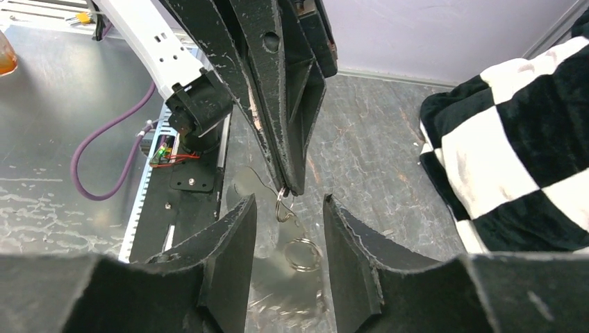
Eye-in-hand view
Q1. Camera distance of the surface at [417, 170] (cm)?
A1. 59.0 centimetres

Q2. Please compute the straight-line distance between the surface at [549, 200] and the surface at [322, 244]. I need it in cm.
A2. 33.3 centimetres

Q3. Using depth, how far is the surface at [39, 87] from the surface at [147, 96] (cm)?
A3. 19.9 centimetres

Q4. Looking at this photo, what's the depth of the surface at [322, 244] (cm)?
A4. 48.2 centimetres

Q5. Tell me how far into the scene the surface at [167, 264] sits, measured from the camera. I need it in cm.
A5. 6.6 centimetres

Q6. Which sits closer to the camera, the surface at [549, 200] or the surface at [39, 87], in this frame?
A6. the surface at [549, 200]

Q7. Distance, the surface at [167, 264] to the surface at [521, 202] (cm)?
A7. 53.7 centimetres

Q8. please estimate depth for the surface at [521, 202]
I need it in cm.
A8. 45.1 centimetres

